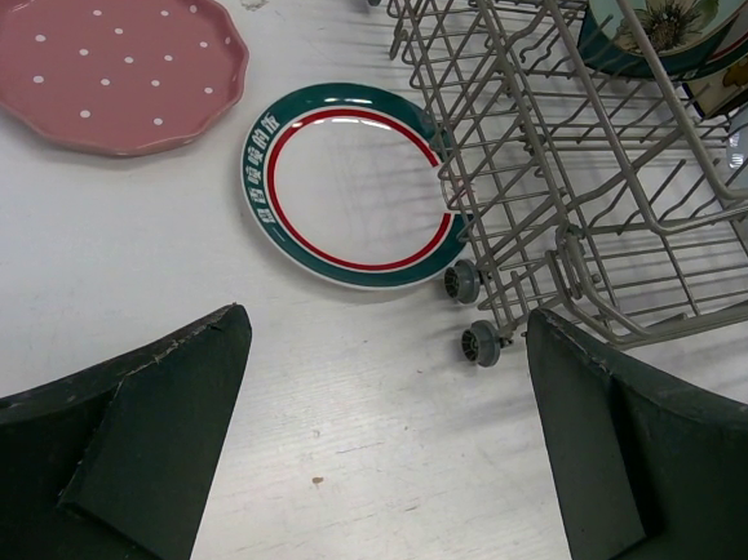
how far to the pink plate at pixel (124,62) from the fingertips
38 centimeters
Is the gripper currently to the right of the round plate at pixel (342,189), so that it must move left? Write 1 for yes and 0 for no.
1
